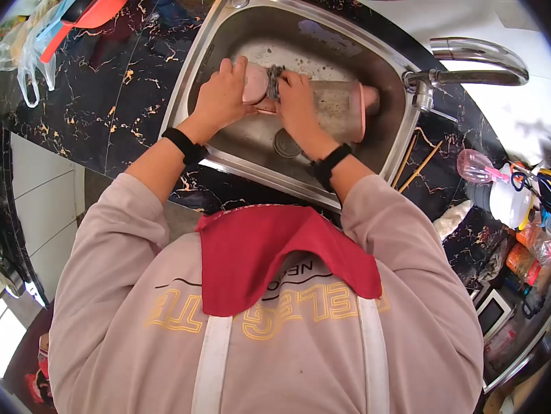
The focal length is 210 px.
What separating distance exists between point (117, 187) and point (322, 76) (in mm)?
556

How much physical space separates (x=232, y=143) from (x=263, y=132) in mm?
91

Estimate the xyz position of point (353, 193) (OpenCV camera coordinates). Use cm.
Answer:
(11.6, -2.0, 30.1)

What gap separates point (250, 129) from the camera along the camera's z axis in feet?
1.815

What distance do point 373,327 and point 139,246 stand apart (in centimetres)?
26.5

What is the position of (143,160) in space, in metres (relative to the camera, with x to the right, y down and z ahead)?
(-0.180, -0.064, 0.244)

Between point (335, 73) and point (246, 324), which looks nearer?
point (246, 324)

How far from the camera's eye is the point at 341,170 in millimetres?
321

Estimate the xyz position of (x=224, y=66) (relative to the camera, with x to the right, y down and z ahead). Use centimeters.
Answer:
(-8.6, -24.3, 30.1)

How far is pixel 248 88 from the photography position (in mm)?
333

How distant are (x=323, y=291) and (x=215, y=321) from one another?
0.093 meters

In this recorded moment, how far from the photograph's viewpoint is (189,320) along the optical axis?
142 millimetres

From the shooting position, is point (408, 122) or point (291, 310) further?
point (408, 122)

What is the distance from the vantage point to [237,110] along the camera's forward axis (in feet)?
1.057

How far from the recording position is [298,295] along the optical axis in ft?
0.550

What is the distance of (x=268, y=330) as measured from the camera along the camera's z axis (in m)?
0.151

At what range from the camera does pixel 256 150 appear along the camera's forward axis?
552 mm

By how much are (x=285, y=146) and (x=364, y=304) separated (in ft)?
1.505

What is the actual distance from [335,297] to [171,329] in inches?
5.39

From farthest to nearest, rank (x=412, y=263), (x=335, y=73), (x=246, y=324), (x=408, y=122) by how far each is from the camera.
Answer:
(x=335, y=73) → (x=408, y=122) → (x=412, y=263) → (x=246, y=324)

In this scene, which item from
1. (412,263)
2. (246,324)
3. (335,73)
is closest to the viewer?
(246,324)

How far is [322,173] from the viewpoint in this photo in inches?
15.25
